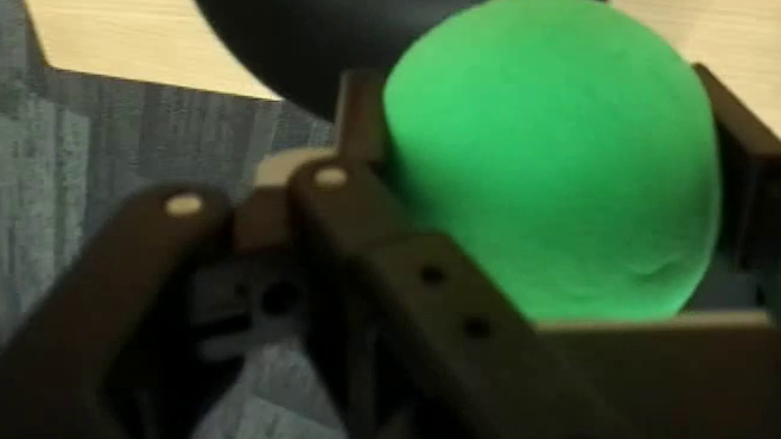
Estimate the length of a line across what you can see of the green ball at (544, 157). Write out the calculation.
Real span ≈ 5.0 cm
Opposite edges: (393, 157), (718, 157)
Apparent span = 718 - 393 = 325 px
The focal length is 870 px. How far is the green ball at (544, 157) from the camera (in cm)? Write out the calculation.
Distance from the camera = focal length × real span / apparent span = 870 × 5.0 / 325 = 13.4 cm
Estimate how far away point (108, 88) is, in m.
1.557
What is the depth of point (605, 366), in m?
0.086
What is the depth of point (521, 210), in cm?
13.0
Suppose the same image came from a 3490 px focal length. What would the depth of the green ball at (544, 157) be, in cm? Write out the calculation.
Distance from the camera = focal length × real span / apparent span = 3490 × 5.0 / 325 = 53.7 cm
